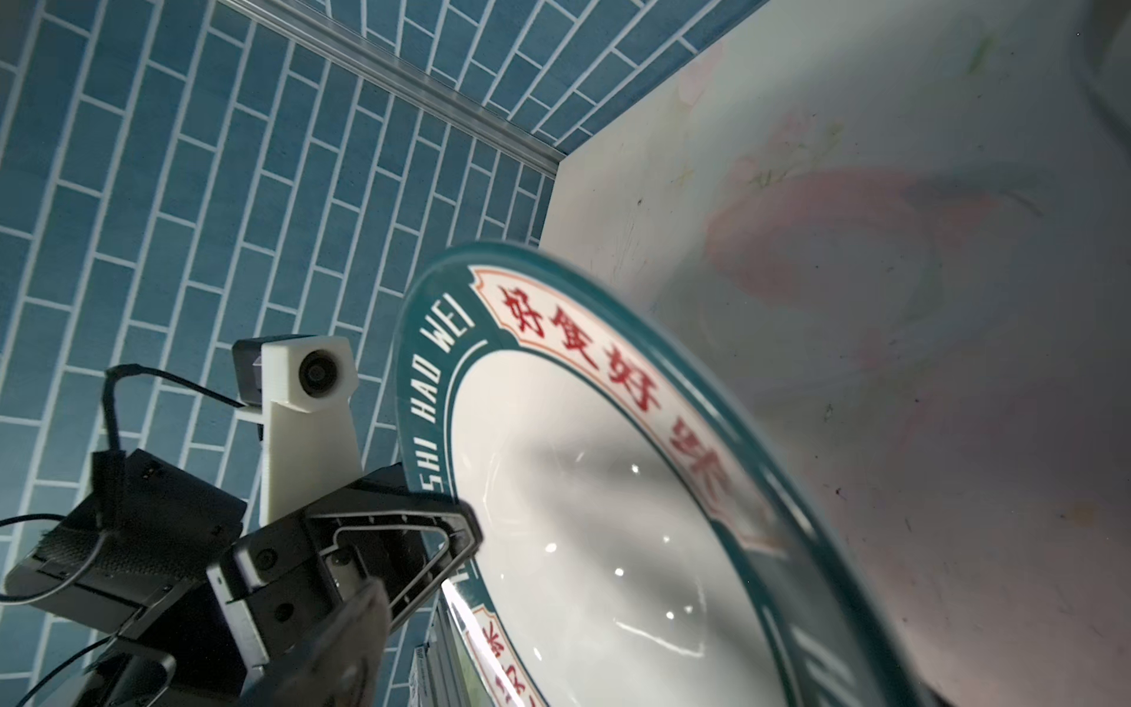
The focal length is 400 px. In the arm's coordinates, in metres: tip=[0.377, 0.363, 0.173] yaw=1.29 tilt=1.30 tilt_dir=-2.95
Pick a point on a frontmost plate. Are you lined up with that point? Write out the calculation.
Frontmost plate: pixel (492, 300)
Where the gripper would land if lowered straight down: (889, 611)
Error right in the picture: about 0.027 m (measured parallel to the ground, though from here the point appears left of the landing spot)
Error up in the picture: about 0.050 m
Picture right, in the arm's axes = (cos(yaw), sin(yaw)) = (cos(1.29), sin(1.29)) = (0.277, 0.961)
Picture up, in the arm's axes = (-sin(yaw), cos(yaw)) = (-0.961, 0.277)
Move = error right * picture right + error up * picture up = 0.027 * (0.277, 0.961) + 0.050 * (-0.961, 0.277) = (-0.041, 0.040) m
Goal = tip + move = (0.377, 0.363) + (-0.041, 0.040) = (0.336, 0.403) m
Length of the move = sqrt((-0.041)^2 + 0.040^2) = 0.057 m
Lined up (within 0.02 m)? 0.057 >= 0.02, so no
